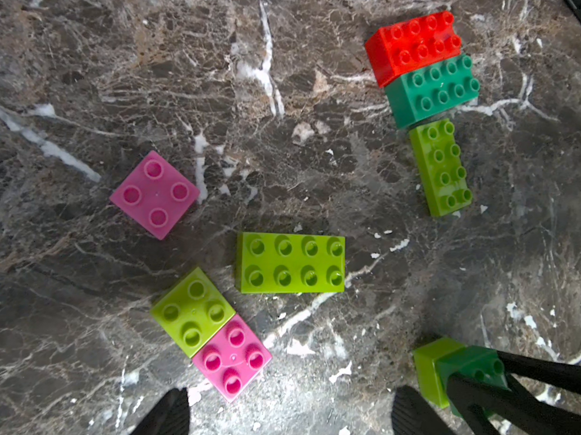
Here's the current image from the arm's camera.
If you faced the camera, which of your ears, left or right, would be nearer to the pink brick at (156,195)? Right.
If the aim is to nudge the green toy block at (282,261) so it ends up further from the lime green lego brick at (442,173), should the gripper contact the green toy block at (282,261) on its left or right side from the camera's perspective? Right.
If the lime green lego brick at (442,173) were shoved to the right across the picture, would it head toward the middle or the edge? The edge.
Which side of the frame, left or right, is free of the pink brick at (156,195)? Right.
Suppose the image is rotated 180 degrees. Which of the green toy block at (282,261) or the pink brick at (156,195) would end up nearer the bottom edge? The pink brick.
